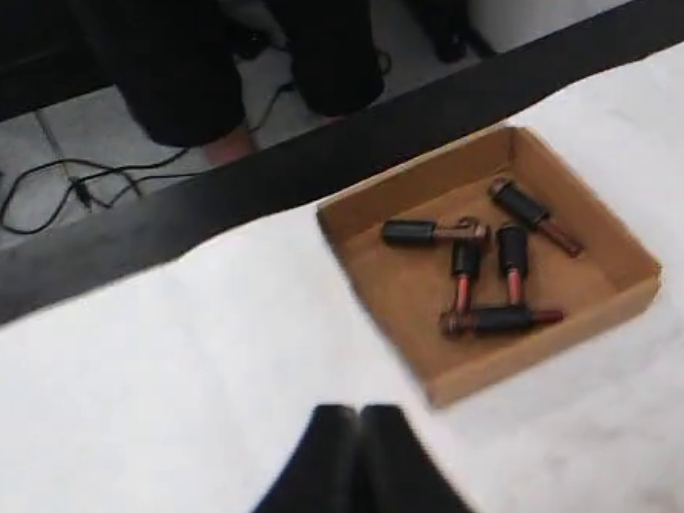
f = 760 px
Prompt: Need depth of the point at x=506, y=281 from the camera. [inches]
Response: roughly 18.7 inches

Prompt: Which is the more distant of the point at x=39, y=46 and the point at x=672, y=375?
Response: the point at x=39, y=46

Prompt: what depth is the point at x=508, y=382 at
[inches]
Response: roughly 17.4 inches

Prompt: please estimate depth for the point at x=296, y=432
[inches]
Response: roughly 17.3 inches

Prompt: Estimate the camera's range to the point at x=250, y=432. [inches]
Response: roughly 17.4 inches

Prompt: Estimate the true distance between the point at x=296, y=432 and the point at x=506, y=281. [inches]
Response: roughly 6.3 inches

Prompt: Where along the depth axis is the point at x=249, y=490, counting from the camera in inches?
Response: roughly 16.7 inches

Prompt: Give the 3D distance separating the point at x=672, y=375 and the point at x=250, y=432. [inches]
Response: roughly 9.6 inches

